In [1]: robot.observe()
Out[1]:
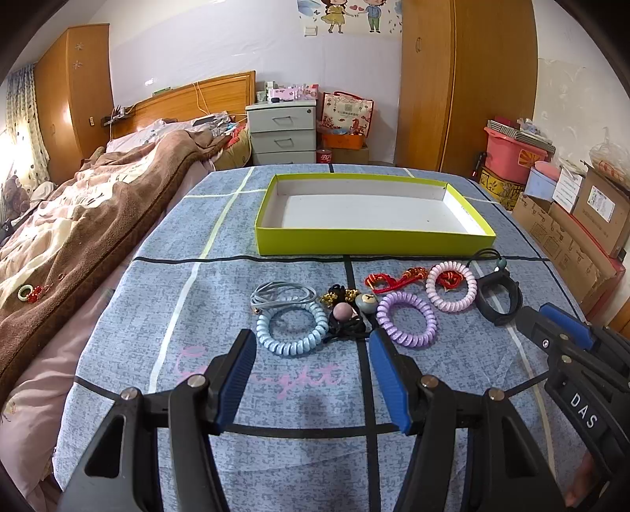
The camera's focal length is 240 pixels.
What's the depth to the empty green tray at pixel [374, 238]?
0.23 meters
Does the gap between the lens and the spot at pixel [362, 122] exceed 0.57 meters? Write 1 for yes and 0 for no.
1
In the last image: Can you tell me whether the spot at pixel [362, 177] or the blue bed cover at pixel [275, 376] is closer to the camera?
The blue bed cover at pixel [275, 376]
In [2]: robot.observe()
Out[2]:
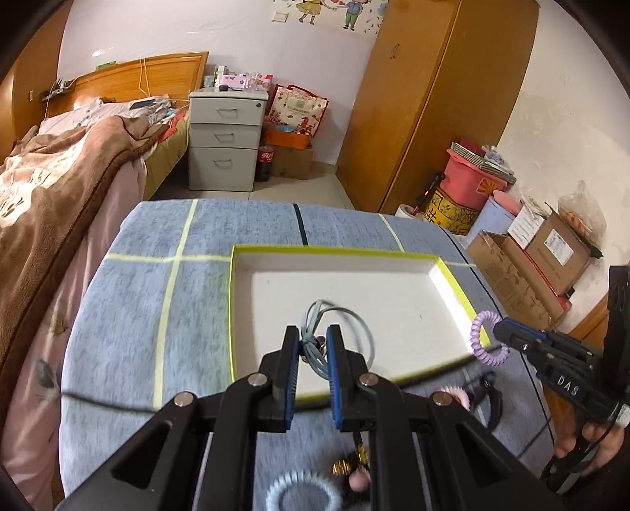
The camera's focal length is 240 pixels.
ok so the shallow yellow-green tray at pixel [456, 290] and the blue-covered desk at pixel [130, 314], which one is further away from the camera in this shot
The shallow yellow-green tray
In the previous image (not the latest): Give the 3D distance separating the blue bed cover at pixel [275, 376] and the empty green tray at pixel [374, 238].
0.15 meters
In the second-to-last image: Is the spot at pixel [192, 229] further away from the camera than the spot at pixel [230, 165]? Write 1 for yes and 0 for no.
0
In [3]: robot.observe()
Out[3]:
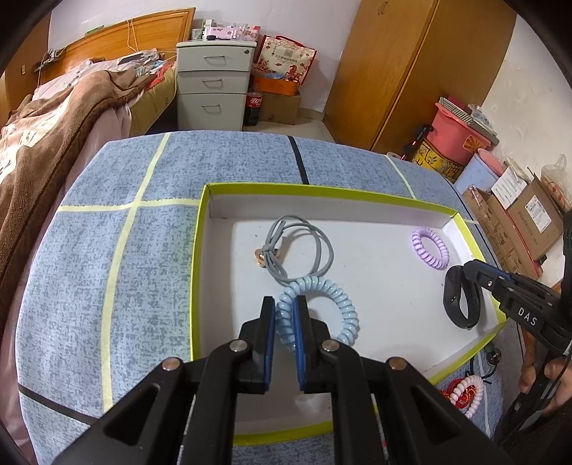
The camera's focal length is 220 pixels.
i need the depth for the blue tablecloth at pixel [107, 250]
0.12 meters
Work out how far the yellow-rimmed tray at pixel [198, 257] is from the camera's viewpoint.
0.11 meters
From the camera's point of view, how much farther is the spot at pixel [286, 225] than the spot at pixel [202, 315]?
0.06 meters
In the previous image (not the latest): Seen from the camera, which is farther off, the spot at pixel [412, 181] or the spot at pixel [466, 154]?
The spot at pixel [412, 181]
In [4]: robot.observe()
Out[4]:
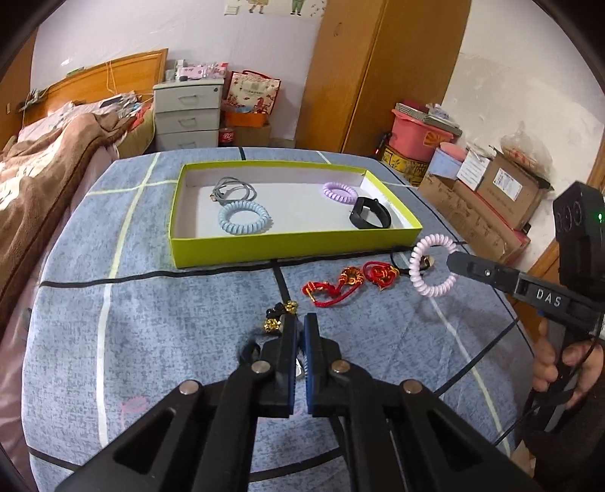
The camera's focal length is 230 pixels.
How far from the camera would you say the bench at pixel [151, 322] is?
0.14 meters
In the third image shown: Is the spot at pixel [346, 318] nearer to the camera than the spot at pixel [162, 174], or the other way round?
The spot at pixel [346, 318]
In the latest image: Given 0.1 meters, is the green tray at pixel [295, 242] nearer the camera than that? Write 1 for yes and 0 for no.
0
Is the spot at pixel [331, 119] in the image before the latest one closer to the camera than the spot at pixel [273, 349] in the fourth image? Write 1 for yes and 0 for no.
0
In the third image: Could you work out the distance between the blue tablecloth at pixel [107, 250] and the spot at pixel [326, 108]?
1.74 meters
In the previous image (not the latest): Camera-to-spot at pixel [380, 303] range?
0.15 meters
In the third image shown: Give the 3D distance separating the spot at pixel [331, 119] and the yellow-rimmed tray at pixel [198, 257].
1.58 meters
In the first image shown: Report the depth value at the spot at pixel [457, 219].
0.30 meters
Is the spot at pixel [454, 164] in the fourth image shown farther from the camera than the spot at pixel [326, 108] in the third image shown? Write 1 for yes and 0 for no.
0
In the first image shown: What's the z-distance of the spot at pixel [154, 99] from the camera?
1.26 meters
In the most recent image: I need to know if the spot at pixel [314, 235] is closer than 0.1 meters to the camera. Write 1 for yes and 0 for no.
0
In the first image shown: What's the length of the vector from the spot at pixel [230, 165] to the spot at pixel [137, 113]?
1.35 meters
